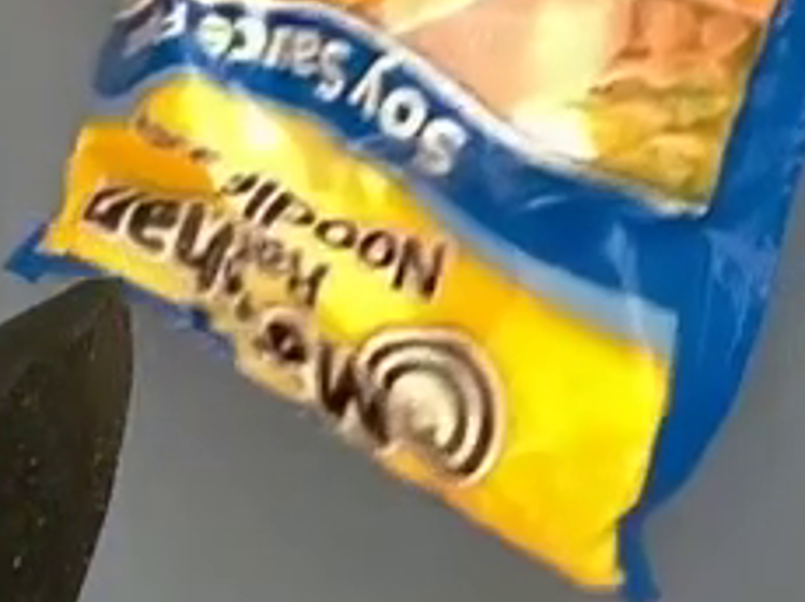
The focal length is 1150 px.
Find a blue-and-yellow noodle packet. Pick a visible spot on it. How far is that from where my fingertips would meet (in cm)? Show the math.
Where the fingertips would meet: pixel (506, 345), depth ≈ 10.9 cm
Blue-and-yellow noodle packet: pixel (439, 162), depth ≈ 16.0 cm
Forward = object depth - fingertip depth = 16.0 - 10.9 = 5.1 cm
Right of the fingertips ≈ -0.4 cm
Down from the fingertips ≈ -1.7 cm
Distance = √(forward² + right² + down²) = √(5.1² + (-0.4)² + (-1.7)²) = 5.4 cm
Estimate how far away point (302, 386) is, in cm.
16.7
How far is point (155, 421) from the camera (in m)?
0.216
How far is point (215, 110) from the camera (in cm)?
18.0
